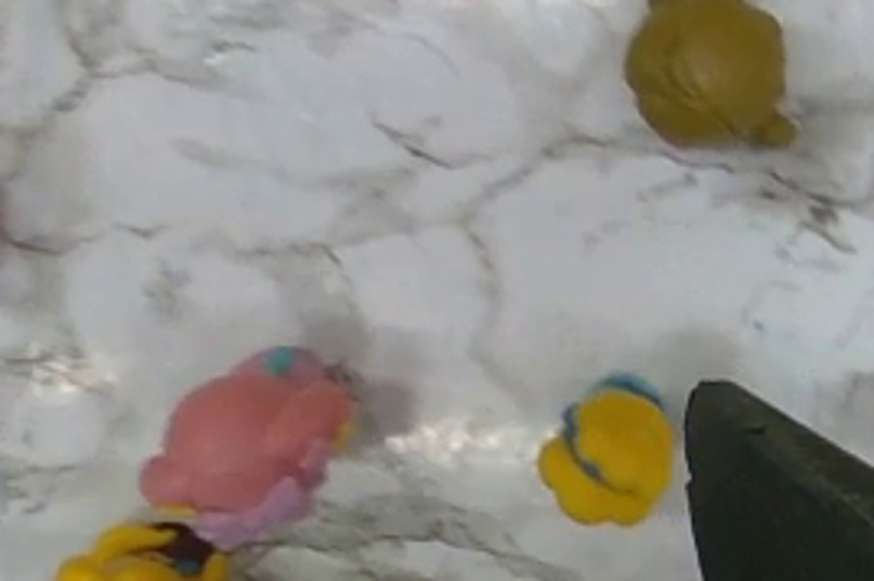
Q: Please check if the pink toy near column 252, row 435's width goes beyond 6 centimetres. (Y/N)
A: N
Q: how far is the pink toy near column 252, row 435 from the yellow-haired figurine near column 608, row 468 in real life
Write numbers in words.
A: Nine centimetres
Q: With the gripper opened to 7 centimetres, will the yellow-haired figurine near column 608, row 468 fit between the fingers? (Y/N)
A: Y
